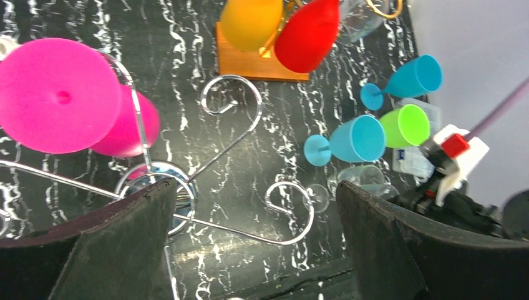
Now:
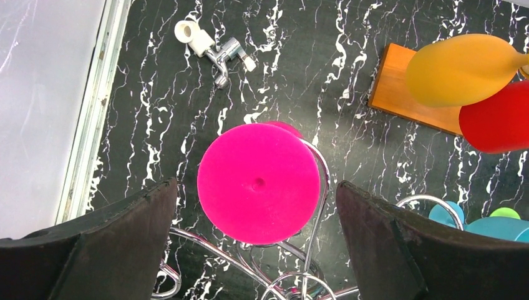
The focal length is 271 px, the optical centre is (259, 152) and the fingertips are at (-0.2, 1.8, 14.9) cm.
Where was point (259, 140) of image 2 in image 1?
[58, 54]
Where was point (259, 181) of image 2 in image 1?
[65, 95]
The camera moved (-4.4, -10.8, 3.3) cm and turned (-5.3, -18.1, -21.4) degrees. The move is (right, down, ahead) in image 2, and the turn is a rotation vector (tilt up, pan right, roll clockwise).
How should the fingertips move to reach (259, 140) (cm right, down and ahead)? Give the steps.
In image 1: (58, 54)
Lens distortion: small
Corrected for the turn = (58, 54) rotated by (5.3, 18.1, 21.4) degrees = (207, -5)
Shift in y = -5 - 140 = -145 px
Pixels from centre = -5 - 152 = -157 px
Depth = (focal length * move down - pixels from centre * move ahead) / shift = (271 * (-10.8) - (-157) * 3.3) / (-145) = (-2926.8 - (-518.1)) / (-145) = -2408.7 / (-145) = 16.6 cm
Right of the camera = (x - centre x) * depth / focal length = (259 - 259) * 16.6 / 271 = 0.0 cm
Down from the camera = (y - centre y) * depth / focal length = (140 - 152) * 16.6 / 271 = -0.7 cm
Offset = (right, down, depth) - fingertips = (0.0, -0.7, 16.6) - (-0.2, 1.8, 14.9) = (0.2, -2.5, 1.7) cm
Between the fingers? no
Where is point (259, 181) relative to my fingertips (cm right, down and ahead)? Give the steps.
In image 1: (65, 95)
Lens distortion: small
Corrected for the turn = (65, 95) rotated by (5.3, 18.1, 21.4) degrees = (201, 33)
Shift in y = 33 - 181 = -148 px
Pixels from centre = 33 - 152 = -119 px
Depth = (focal length * move down - pixels from centre * move ahead) / shift = (271 * (-10.8) - (-119) * 3.3) / (-148) = (-2926.8 - (-392.7)) / (-148) = -2534.1 / (-148) = 17.1 cm
Right of the camera = (x - centre x) * depth / focal length = (259 - 259) * 17.1 / 271 = 0.0 cm
Down from the camera = (y - centre y) * depth / focal length = (181 - 152) * 17.1 / 271 = 1.8 cm
Offset = (right, down, depth) - fingertips = (0.0, 1.8, 17.1) - (-0.2, 1.8, 14.9) = (0.2, 0.0, 2.2) cm
Between the fingers? maybe
